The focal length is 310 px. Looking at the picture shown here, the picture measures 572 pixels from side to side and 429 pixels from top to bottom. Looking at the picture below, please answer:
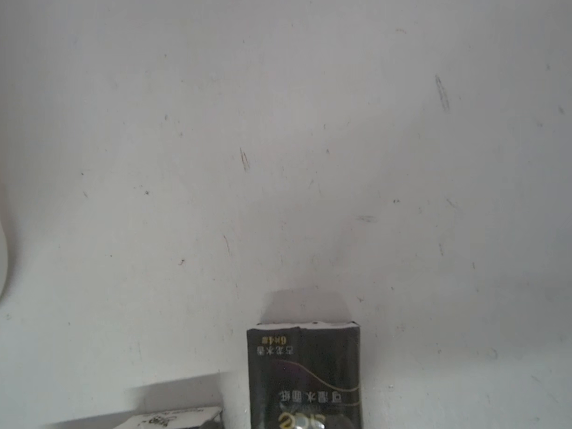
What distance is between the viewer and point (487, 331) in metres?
0.15

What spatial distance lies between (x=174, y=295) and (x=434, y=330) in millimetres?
121

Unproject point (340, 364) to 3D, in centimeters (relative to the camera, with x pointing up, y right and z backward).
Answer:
(-5.5, 2.0, -12.1)

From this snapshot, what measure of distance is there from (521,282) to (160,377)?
0.557ft

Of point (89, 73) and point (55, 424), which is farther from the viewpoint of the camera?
point (89, 73)

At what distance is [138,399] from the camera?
138 mm

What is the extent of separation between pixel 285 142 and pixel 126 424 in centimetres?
14.1

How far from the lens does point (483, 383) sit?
0.470 ft

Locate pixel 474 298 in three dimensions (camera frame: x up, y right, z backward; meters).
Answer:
(-0.036, 0.082, -0.149)

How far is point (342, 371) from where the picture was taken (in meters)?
0.12

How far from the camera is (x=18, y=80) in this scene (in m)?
0.16

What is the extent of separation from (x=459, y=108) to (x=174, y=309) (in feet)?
0.53

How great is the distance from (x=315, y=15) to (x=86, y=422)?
8.73 inches

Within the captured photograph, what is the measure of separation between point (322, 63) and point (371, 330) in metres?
0.12

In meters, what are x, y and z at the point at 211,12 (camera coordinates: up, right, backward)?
(0.096, -0.040, -0.168)

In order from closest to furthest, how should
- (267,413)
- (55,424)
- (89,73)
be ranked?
(267,413)
(55,424)
(89,73)

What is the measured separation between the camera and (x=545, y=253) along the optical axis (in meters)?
0.15

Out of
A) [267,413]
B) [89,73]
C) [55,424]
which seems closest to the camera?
[267,413]

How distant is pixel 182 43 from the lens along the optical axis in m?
0.17

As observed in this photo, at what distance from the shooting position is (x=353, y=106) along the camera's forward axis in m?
0.16

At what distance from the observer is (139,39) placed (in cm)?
16.6

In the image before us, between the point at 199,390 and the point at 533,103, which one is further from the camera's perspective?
the point at 533,103

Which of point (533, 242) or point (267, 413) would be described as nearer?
point (267, 413)
